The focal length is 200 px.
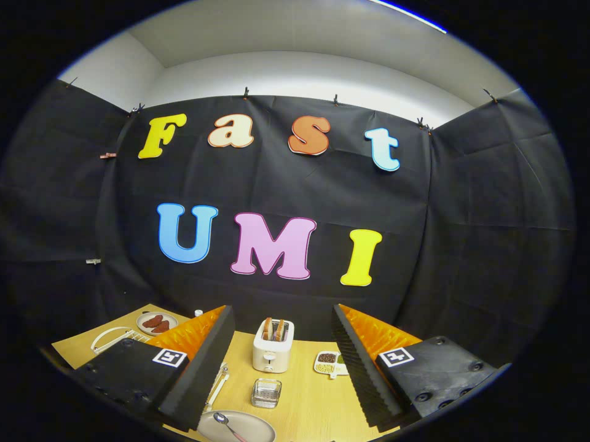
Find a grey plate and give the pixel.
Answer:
(251, 425)

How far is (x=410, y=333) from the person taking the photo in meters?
0.754

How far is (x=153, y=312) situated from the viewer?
26.22 inches

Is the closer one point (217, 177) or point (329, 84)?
point (217, 177)

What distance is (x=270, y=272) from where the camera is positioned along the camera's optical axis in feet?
2.690

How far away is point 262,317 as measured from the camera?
0.801 m

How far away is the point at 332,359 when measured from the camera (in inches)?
21.99

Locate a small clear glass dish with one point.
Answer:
[266, 393]

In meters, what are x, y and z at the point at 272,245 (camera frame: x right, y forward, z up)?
(-0.093, 0.827, -0.115)

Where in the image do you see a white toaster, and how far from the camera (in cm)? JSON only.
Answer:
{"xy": [272, 348], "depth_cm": 46.8}

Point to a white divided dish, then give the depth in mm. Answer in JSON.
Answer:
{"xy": [330, 363], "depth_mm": 532}

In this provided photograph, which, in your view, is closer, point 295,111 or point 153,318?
point 153,318

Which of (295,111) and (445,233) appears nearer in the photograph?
(445,233)

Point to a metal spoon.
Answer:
(225, 420)

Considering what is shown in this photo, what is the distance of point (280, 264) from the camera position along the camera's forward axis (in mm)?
828

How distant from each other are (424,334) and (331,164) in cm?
105.7

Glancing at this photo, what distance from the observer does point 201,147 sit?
849 millimetres

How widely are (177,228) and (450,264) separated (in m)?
1.288

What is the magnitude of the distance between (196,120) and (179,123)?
11.6cm

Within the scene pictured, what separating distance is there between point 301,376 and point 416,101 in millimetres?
1889

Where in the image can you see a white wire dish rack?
(111, 339)

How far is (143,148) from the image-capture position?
2.740 feet

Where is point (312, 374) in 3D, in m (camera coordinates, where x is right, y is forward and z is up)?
(0.067, 0.482, -0.588)
